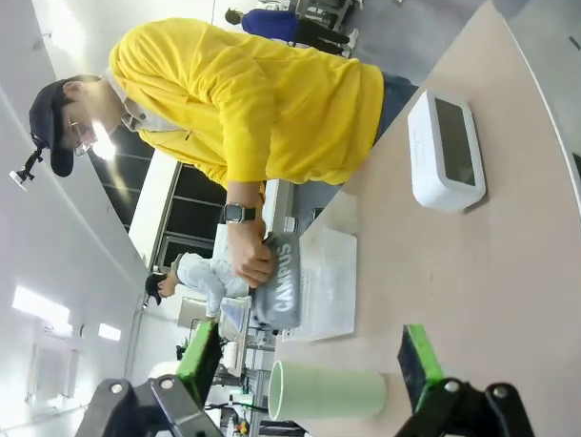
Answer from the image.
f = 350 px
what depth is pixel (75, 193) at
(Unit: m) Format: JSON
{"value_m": 2.78}
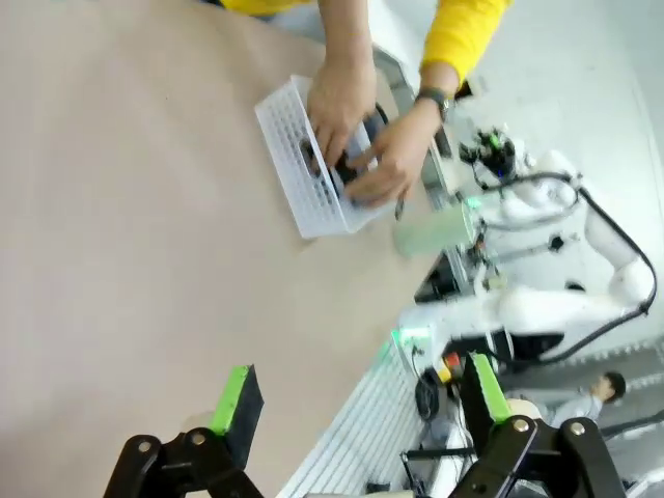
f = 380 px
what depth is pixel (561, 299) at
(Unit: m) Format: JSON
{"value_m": 0.83}
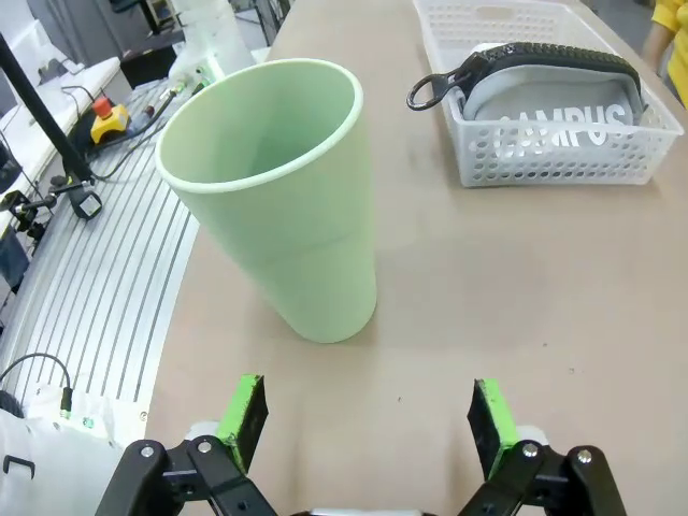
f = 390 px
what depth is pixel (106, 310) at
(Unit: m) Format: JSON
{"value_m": 0.49}
